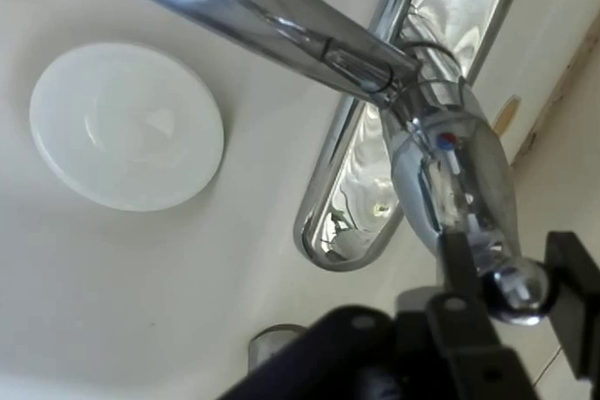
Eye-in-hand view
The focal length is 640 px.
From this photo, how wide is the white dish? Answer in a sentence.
The estimated width of the white dish is 5.5in.
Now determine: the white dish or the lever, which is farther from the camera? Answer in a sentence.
In this photo, of the white dish and the lever, the more distant one is the white dish.
